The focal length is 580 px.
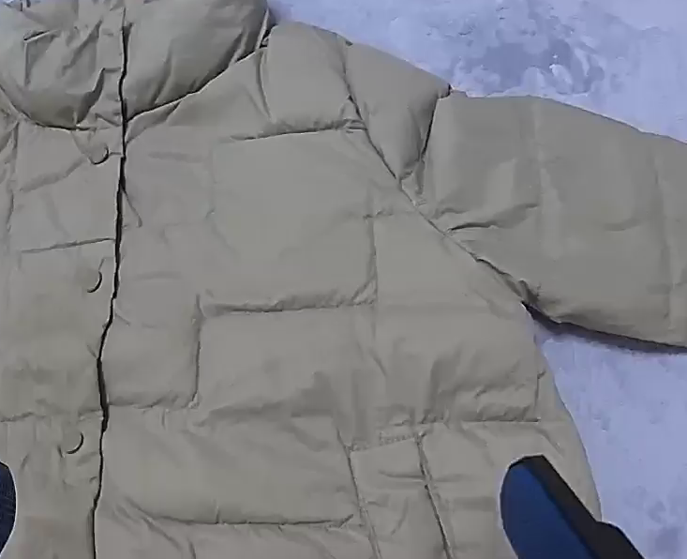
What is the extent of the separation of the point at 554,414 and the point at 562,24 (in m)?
0.343

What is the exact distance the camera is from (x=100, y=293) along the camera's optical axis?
33.5cm

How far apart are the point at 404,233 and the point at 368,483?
146mm

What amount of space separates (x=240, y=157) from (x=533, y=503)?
0.316 metres

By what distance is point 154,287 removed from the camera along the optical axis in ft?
1.098

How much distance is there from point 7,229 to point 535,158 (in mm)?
369

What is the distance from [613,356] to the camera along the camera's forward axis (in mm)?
340

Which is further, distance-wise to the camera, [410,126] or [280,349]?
[410,126]

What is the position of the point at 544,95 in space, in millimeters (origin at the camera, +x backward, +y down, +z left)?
(-418, -143, -161)

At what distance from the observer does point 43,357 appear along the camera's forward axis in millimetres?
308

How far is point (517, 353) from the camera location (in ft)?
1.015

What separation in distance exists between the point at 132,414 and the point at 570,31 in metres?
0.460

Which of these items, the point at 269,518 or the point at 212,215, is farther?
the point at 212,215

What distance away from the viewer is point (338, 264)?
335 mm

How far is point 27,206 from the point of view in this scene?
36.5 cm

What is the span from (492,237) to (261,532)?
212 mm

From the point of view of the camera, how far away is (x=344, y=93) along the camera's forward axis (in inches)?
14.93

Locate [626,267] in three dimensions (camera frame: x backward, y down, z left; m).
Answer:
(-0.339, -0.009, -0.183)

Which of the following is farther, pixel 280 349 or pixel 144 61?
pixel 144 61

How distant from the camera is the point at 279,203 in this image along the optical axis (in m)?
0.355

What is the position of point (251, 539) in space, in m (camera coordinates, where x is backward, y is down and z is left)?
(-0.266, 0.131, 0.043)
